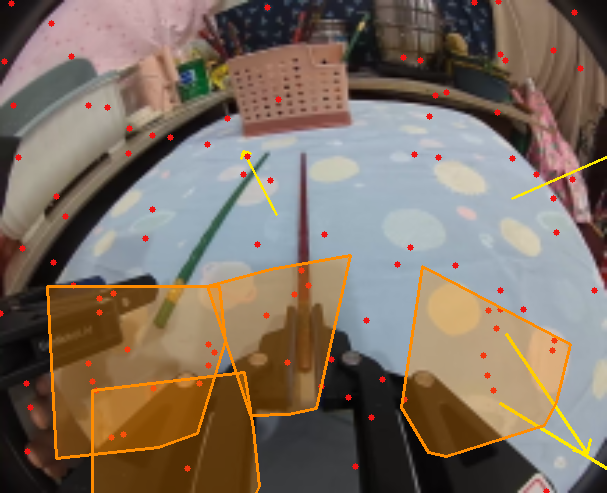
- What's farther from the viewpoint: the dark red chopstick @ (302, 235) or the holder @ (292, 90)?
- The holder
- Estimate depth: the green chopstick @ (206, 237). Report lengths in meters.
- 0.184 m
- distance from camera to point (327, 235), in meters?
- 0.168 m
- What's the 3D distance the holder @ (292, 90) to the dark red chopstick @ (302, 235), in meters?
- 0.267 m
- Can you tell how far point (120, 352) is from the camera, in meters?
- 0.122 m
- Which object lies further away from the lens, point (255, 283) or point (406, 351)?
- Point (255, 283)
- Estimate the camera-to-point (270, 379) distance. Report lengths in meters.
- 0.069 m
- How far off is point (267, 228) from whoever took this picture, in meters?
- 0.183 m
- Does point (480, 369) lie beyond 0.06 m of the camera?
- Yes
